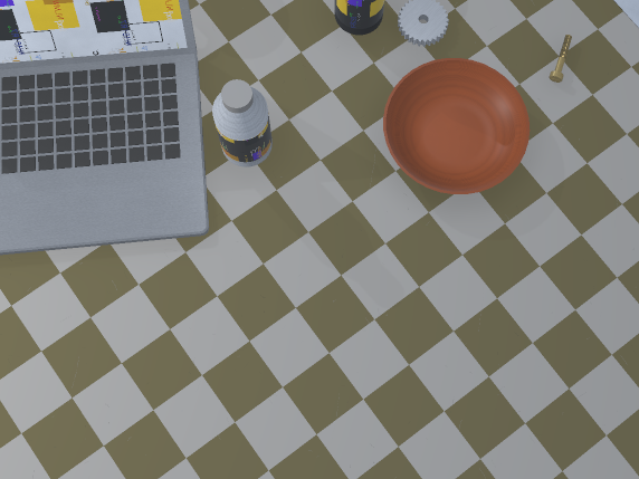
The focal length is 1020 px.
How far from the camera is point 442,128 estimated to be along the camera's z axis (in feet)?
3.626

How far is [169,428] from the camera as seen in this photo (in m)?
1.026

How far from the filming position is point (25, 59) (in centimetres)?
111.0

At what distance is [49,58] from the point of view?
1111 millimetres

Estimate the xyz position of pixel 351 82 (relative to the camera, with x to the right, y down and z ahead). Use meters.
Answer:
(0.035, -0.175, 1.125)

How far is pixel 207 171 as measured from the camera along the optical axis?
109.8 cm

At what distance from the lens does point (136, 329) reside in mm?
1052

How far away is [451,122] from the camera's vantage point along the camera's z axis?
110.7 cm

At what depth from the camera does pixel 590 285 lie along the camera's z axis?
1061 millimetres

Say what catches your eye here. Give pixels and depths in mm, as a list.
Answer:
- bowl [456,126]: 1106 mm
- gear [427,13]: 1135 mm
- bolt [558,72]: 1111 mm
